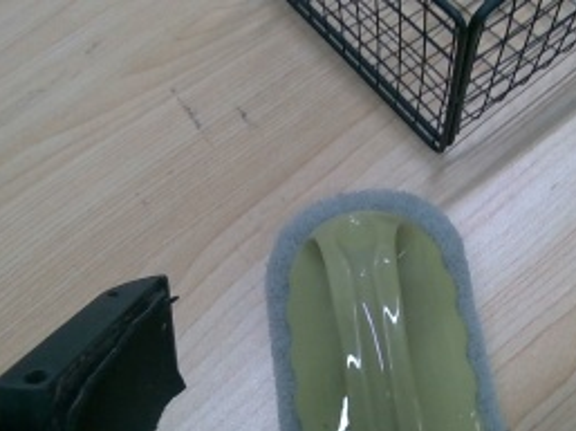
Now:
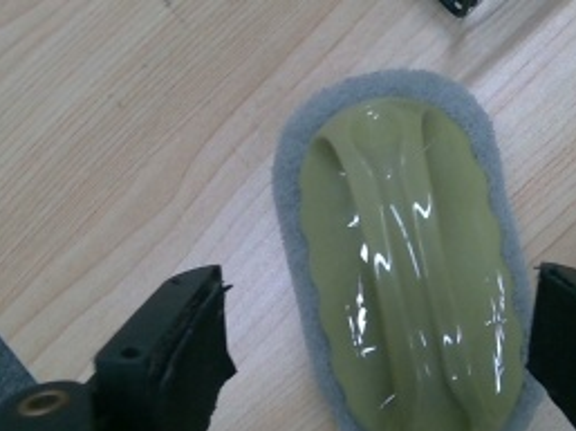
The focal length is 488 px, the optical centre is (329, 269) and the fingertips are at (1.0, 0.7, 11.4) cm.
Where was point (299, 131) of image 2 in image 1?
[294, 233]
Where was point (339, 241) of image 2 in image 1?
[317, 333]
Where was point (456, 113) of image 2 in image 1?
[430, 228]
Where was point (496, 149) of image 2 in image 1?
[465, 261]
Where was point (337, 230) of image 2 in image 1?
[316, 323]
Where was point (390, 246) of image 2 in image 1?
[360, 340]
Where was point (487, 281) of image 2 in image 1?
[450, 379]
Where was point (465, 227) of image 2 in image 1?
[431, 329]
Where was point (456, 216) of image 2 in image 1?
[423, 319]
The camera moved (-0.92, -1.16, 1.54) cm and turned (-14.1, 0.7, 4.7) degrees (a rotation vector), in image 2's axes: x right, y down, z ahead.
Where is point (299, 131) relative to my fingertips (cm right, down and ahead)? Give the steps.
Match in image 1: (294, 233)
Lens distortion: small
Corrected for the turn = (294, 233) rotated by (14.1, -0.7, -4.7) degrees = (278, 111)
Parallax in x = 278 − 299 = -21 px
Pixels from centre = 278 − 329 = -51 px
Depth = (focal length × move right − pixels from centre × move ahead) / parallax = (488 × (-0.92) − (-51) × 1.54) / (-21) = (-448.96 − (-78.54)) / (-21) = -370.42 / (-21) = 17.6 cm
Right of the camera = (x − centre x) × depth / focal length = (299 − 329) × 17.6 / 488 = -1.1 cm
Down from the camera = (y − centre y) × depth / focal length = (131 − 269) × 17.6 / 488 = -5.0 cm
From the fingertips = (right, down, depth) − fingertips = (-1.1, -5.0, 17.6) − (1.0, 0.7, 11.4) = (-2.1, -5.7, 6.2) cm
Between the fingers? no
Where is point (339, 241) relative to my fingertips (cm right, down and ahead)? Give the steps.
Match in image 1: (317, 333)
Lens distortion: small
Corrected for the turn = (317, 333) rotated by (14.1, -0.7, -4.7) degrees = (311, 213)
Parallax in x = 311 − 339 = -28 px
Pixels from centre = 311 − 329 = -18 px
Depth = (focal length × move right − pixels from centre × move ahead) / parallax = (488 × (-0.92) − (-18) × 1.54) / (-28) = (-448.96 − (-27.72)) / (-28) = -421.24 / (-28) = 15.0 cm
Right of the camera = (x − centre x) × depth / focal length = (339 − 329) × 15.0 / 488 = 0.3 cm
Down from the camera = (y − centre y) × depth / focal length = (241 − 269) × 15.0 / 488 = -0.9 cm
From the fingertips = (right, down, depth) − fingertips = (0.3, -0.9, 15.0) − (1.0, 0.7, 11.4) = (-0.7, -1.6, 3.6) cm
Between the fingers? no
